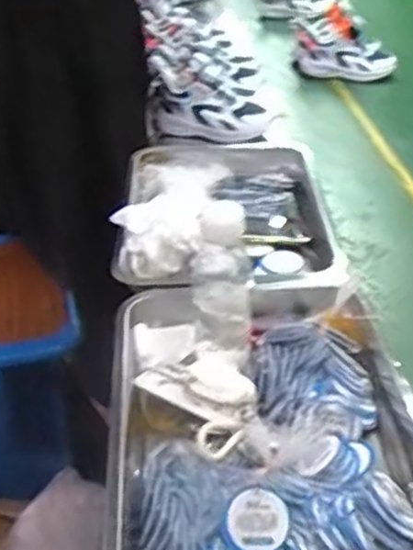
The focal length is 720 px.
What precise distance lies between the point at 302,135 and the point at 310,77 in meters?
0.327

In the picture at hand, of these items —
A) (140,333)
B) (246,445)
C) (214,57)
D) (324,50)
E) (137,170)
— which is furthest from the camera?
(324,50)

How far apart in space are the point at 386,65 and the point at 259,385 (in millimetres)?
1051

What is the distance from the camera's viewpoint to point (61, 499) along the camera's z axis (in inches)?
39.22

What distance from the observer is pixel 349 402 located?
65.4cm

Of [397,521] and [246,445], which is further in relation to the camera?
[246,445]

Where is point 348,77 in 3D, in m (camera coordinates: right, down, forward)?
(0.301, -0.418, 1.512)

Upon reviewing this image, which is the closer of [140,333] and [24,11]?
[140,333]

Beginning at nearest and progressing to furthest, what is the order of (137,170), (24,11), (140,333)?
(140,333)
(137,170)
(24,11)

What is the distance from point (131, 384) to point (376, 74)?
42.11 inches

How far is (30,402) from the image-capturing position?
4.321ft

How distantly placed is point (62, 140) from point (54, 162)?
0.050 m

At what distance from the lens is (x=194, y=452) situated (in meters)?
0.608

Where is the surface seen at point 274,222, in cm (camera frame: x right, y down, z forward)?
(9.0, -6.9, 95.4)

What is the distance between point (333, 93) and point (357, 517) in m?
1.037

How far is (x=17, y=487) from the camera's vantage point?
4.436 feet

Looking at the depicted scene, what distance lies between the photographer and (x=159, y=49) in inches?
52.58

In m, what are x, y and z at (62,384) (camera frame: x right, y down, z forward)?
(-0.259, 0.196, 1.322)

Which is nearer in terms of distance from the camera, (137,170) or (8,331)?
(137,170)

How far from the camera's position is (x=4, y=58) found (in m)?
1.234

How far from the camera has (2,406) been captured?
1.303 m

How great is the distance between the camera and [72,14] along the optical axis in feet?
3.793

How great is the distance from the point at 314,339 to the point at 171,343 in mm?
149
